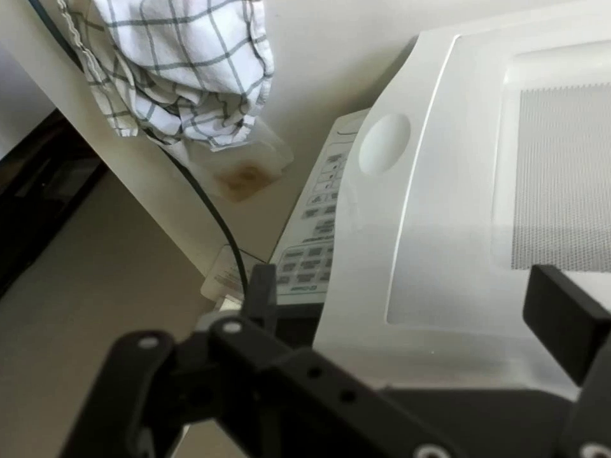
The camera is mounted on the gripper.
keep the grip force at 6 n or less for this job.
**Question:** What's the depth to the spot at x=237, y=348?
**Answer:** 4.2 inches

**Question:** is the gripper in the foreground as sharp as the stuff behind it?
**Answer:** no, parts of the gripper look blurrier than the things behind it.

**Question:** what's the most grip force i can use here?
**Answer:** you can use up to 6 n of grip force.

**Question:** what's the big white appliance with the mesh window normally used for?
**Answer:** it's normally used for heating up food.

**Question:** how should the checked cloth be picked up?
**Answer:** pinch a loose fold and lift gently

